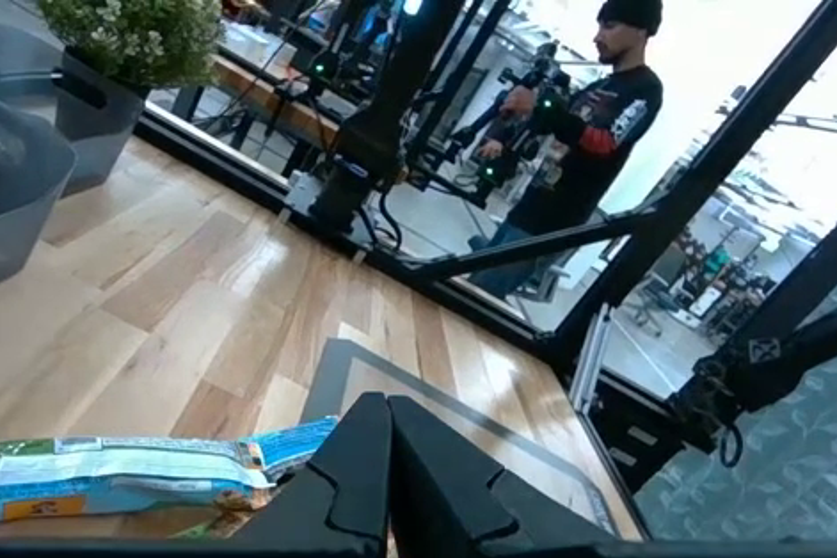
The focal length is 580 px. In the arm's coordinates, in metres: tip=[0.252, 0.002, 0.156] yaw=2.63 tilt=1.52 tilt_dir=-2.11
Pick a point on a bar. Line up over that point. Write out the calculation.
Bar: pixel (116, 478)
Spot straight below the gripper: below the picture
Gap right in the picture ≈ -0.048 m
Gap up in the picture ≈ 0.111 m
Picture right, in the arm's axes = (cos(yaw), sin(yaw)) = (cos(2.63), sin(2.63)) = (-0.872, 0.490)
Picture up, in the arm's axes = (-sin(yaw), cos(yaw)) = (-0.490, -0.872)
Move = gap right · picture right + gap up · picture up = -0.048 · (-0.872, 0.490) + 0.111 · (-0.490, -0.872) = (-0.013, -0.120) m
Goal = tip + move = (0.252, 0.002) + (-0.013, -0.120) = (0.239, -0.118) m
Distance to move = √((-0.013)² + (-0.120)²) = 0.121 m
Lined up before the move (within 0.02 m)? 0.121 ≥ 0.02, so no
